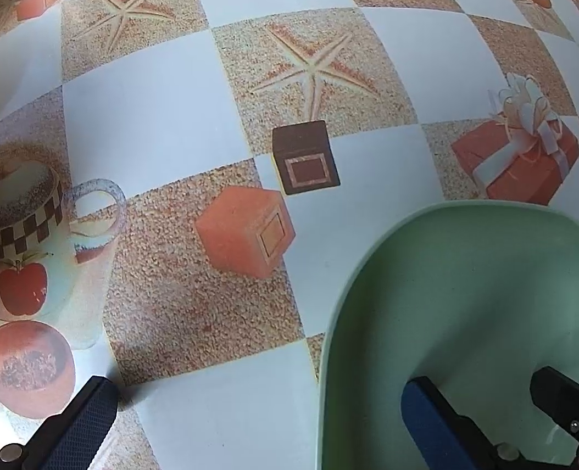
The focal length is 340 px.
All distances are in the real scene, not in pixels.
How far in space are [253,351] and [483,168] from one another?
12.1 centimetres

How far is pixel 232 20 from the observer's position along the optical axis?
0.12m

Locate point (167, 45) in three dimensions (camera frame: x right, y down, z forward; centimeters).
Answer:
(-4.8, -8.2, 12.0)

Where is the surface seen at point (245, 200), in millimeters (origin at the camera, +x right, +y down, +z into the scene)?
(-15, -12, 115)

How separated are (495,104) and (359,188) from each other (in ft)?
0.30

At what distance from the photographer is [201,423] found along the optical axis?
0.10 meters

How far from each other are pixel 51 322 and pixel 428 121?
0.17 meters

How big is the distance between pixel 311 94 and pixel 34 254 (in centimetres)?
12.3

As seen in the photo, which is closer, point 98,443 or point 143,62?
point 98,443

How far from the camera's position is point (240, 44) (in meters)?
0.12

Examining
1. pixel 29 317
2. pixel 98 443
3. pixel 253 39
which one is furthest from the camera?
pixel 253 39

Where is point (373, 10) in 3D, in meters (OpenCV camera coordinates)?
(0.042, -0.109, 0.133)

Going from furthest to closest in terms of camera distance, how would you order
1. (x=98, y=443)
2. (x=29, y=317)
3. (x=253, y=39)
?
1. (x=253, y=39)
2. (x=29, y=317)
3. (x=98, y=443)

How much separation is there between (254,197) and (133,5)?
11.5 cm

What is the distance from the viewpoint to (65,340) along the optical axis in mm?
102

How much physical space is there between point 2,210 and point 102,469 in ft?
0.39

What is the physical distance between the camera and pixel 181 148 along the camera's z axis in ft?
0.38

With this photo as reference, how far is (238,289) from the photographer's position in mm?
112

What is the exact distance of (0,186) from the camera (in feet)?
0.35

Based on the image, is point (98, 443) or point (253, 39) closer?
point (98, 443)

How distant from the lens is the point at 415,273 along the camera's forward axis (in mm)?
105

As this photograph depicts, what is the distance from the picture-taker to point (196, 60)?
120 mm

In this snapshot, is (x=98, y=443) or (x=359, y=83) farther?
(x=359, y=83)
